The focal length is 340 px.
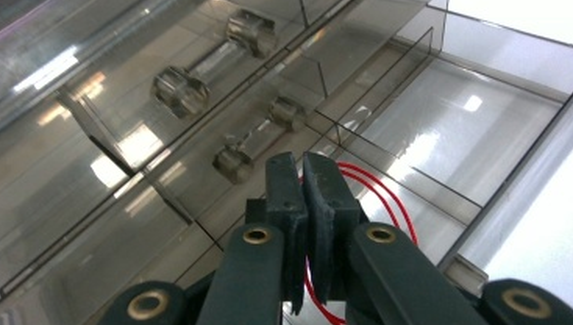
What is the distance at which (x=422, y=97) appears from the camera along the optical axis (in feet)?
0.583

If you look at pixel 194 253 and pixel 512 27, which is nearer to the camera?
pixel 194 253

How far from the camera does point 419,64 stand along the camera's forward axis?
18.5 centimetres

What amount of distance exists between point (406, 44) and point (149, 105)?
134 mm

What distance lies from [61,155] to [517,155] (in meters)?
0.167

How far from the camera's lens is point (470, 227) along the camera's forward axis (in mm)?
105

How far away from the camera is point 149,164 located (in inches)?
3.72

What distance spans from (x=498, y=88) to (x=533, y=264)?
0.087 meters

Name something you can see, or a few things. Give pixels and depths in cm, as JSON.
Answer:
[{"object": "open drawer", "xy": [478, 117], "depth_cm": 16.3}]

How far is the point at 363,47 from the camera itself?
0.139 metres

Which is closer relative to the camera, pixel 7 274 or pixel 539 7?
pixel 7 274

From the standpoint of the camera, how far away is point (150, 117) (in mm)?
88

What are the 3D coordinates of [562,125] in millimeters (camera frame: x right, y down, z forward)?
(121, -16, 153)

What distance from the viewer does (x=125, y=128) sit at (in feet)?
0.276

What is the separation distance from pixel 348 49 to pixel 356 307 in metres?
0.096

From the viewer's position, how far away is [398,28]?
0.152 meters

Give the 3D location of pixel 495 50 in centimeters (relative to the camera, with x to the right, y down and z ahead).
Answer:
(9.7, -5.2, 16.1)

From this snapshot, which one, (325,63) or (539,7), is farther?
(539,7)
